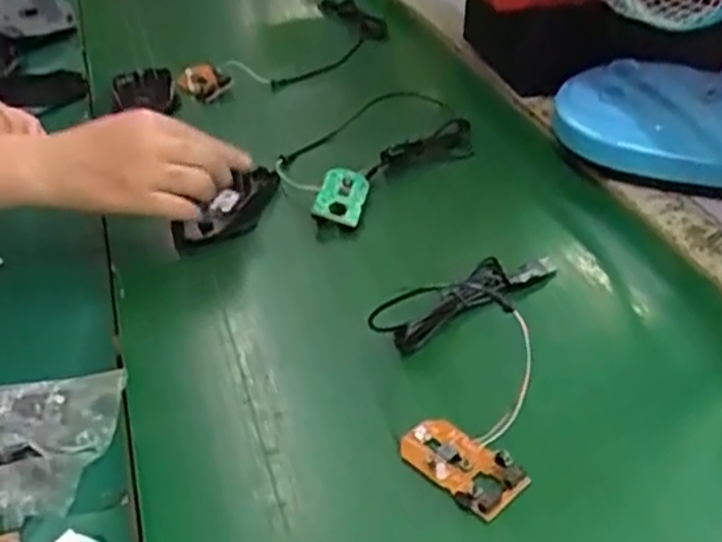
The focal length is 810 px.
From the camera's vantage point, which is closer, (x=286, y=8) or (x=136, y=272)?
(x=136, y=272)

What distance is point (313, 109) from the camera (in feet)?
2.940

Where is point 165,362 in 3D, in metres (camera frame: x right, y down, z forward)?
(-0.142, 0.066, 0.595)

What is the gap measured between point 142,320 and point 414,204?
235 mm

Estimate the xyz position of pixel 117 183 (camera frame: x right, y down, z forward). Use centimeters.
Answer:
(-16.6, -6.0, 56.2)

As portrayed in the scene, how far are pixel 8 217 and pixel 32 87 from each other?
0.313 m

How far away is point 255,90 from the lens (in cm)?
82.8

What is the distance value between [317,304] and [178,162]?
14.9 centimetres

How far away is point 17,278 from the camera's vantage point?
59.1cm

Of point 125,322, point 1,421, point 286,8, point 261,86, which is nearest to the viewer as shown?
point 1,421

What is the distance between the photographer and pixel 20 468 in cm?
42.8

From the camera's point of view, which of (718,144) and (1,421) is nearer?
(1,421)

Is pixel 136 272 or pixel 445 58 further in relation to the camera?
pixel 445 58

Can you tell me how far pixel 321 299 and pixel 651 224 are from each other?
26.4cm

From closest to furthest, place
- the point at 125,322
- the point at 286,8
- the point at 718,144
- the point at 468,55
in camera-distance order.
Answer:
1. the point at 125,322
2. the point at 718,144
3. the point at 468,55
4. the point at 286,8

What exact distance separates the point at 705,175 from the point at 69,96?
61.1 centimetres

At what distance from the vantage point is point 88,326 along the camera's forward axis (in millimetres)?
572

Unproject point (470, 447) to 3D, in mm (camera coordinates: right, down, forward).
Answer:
(60, 97, 444)

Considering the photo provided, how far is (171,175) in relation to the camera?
22.76 inches

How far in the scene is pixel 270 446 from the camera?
448mm

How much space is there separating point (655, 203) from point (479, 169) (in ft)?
0.521

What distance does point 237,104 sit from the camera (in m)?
0.836

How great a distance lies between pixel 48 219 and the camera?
23.34 inches
